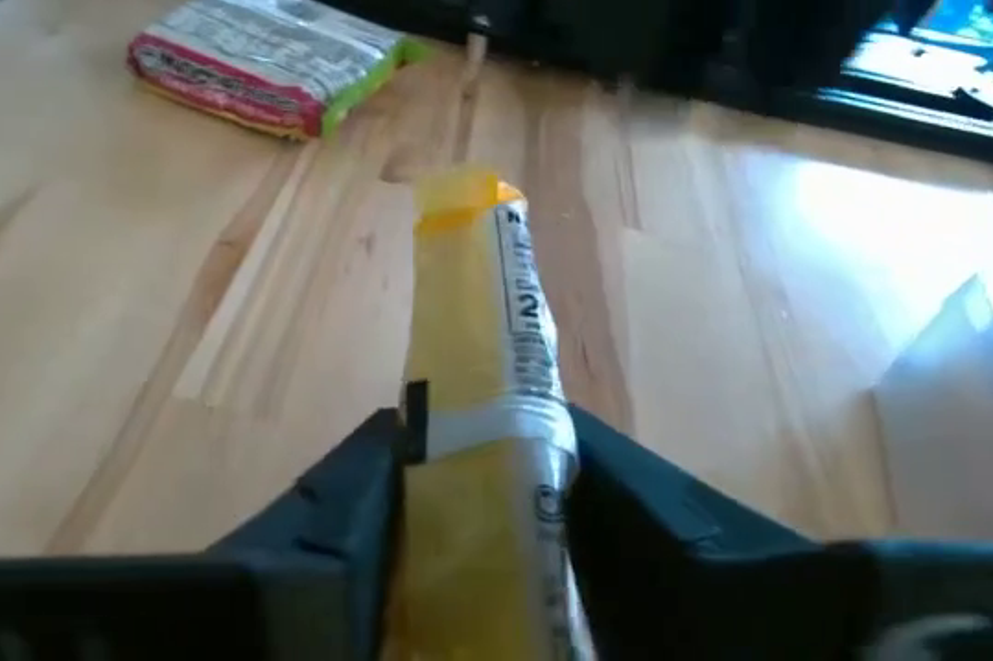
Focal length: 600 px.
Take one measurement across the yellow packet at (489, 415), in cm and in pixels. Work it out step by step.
Actual span ≈ 2.5 cm
Endpoints: (405, 418), (567, 413)
Span in the image = √((567 - 405)² + (418 - 413)²) = 162 px
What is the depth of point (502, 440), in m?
0.085
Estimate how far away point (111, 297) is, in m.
0.241
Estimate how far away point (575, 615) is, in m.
0.077
